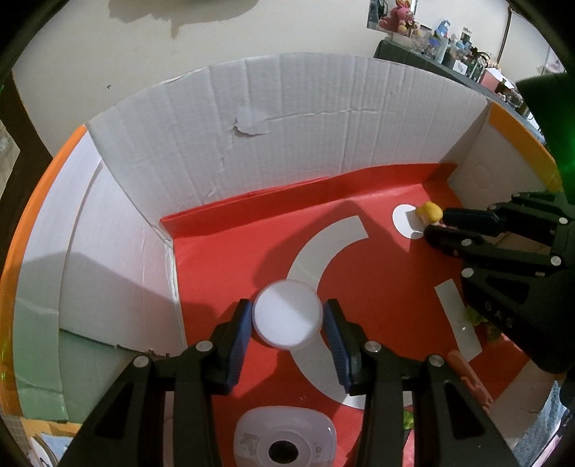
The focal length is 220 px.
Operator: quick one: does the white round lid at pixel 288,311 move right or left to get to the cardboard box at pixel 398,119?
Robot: right
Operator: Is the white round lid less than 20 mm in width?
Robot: nope
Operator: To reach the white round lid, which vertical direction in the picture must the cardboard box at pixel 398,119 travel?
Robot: down
